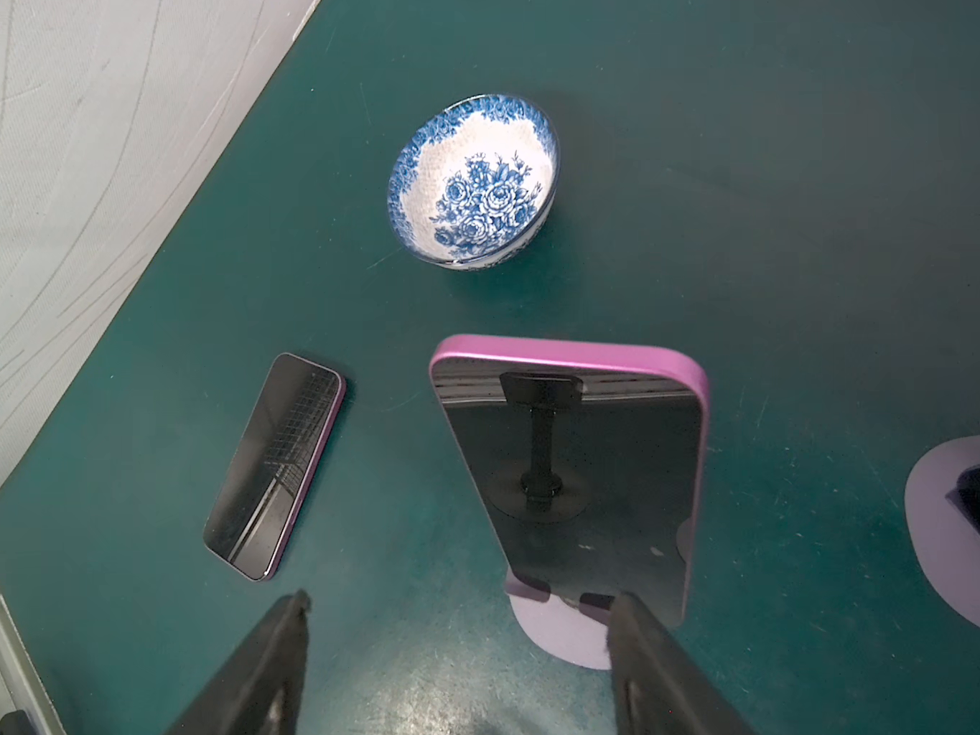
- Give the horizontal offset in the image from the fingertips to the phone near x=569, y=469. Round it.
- 0.04 m right, approximately.
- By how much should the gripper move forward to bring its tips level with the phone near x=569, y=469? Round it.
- It's 0.05 m.
